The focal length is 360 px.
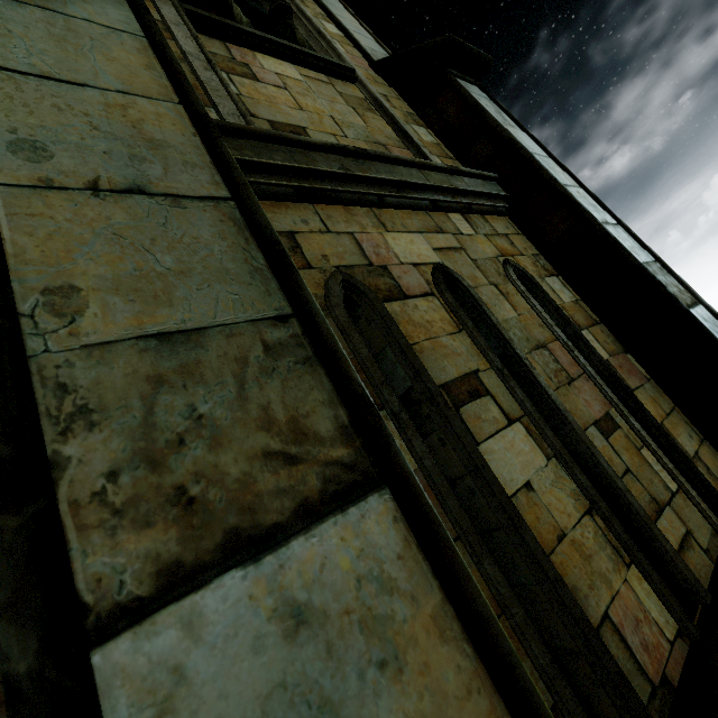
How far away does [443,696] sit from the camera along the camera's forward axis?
2.37 feet

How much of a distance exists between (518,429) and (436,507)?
0.83 m

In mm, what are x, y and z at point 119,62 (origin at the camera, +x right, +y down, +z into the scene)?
(-968, -1199, 1451)

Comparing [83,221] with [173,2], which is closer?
[83,221]

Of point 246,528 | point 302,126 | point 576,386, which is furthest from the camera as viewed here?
point 302,126

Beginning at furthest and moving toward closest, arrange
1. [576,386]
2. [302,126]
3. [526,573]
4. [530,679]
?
1. [302,126]
2. [576,386]
3. [526,573]
4. [530,679]

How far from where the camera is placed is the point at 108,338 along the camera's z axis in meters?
0.82

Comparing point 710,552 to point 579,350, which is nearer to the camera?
point 710,552

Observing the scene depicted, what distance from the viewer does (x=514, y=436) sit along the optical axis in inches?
80.7

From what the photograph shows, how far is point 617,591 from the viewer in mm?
1756

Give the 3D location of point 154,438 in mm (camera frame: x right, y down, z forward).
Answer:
(-429, 166, 752)

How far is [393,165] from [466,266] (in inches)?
41.9

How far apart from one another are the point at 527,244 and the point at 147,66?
355 cm

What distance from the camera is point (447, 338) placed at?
2.29 m

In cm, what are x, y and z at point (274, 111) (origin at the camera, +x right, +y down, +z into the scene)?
(-70, -205, 297)

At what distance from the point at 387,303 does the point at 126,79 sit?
5.10 ft

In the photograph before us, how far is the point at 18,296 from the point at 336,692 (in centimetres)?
103

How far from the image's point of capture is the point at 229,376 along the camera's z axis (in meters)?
0.90

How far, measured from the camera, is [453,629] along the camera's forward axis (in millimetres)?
801

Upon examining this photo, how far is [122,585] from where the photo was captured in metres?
0.61

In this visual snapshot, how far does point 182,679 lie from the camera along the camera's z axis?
58 cm

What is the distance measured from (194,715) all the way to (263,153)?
2539 mm

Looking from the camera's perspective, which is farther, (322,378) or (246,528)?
(322,378)
